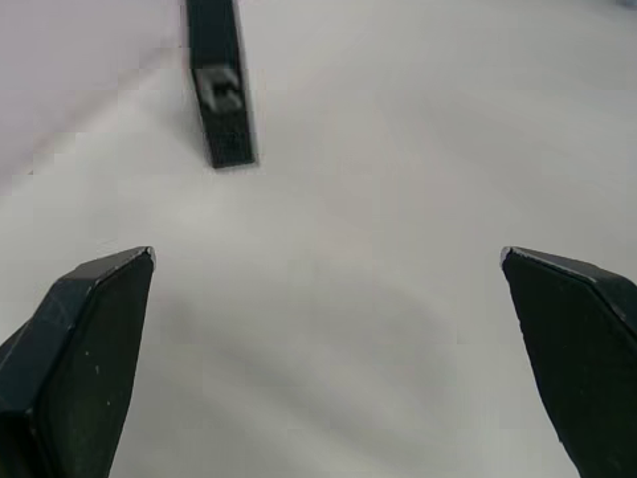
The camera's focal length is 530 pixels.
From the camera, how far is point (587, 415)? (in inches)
3.1 in
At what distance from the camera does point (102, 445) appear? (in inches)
2.8 in
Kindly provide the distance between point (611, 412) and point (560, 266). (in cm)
2.4 cm
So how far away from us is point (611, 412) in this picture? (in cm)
7.3 cm
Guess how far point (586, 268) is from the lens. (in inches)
3.4 in
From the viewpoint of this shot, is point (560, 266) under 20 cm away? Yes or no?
yes
